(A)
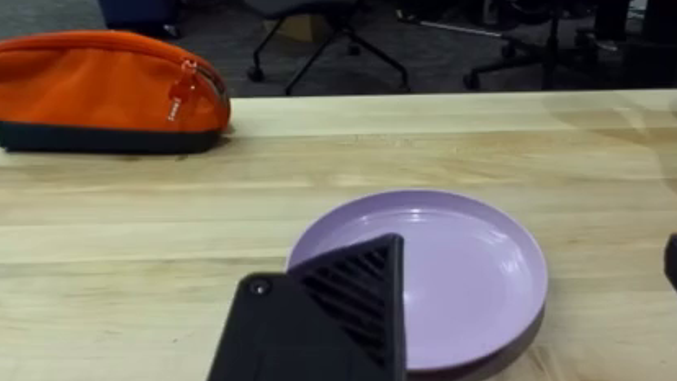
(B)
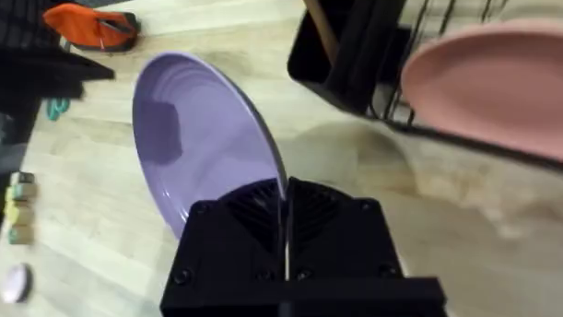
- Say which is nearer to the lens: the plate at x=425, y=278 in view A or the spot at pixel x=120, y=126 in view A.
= plate at x=425, y=278 in view A
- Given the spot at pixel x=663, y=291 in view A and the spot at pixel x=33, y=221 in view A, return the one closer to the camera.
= spot at pixel x=663, y=291 in view A
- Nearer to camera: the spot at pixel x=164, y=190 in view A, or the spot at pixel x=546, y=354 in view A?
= spot at pixel x=546, y=354 in view A
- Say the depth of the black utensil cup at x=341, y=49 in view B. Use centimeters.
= 30
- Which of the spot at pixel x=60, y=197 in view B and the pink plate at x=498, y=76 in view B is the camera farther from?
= spot at pixel x=60, y=197 in view B
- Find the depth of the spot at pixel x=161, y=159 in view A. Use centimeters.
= 59
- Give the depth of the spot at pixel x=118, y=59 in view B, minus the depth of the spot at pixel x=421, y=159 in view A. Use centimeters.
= 16
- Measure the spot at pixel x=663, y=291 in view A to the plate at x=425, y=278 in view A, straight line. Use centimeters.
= 16
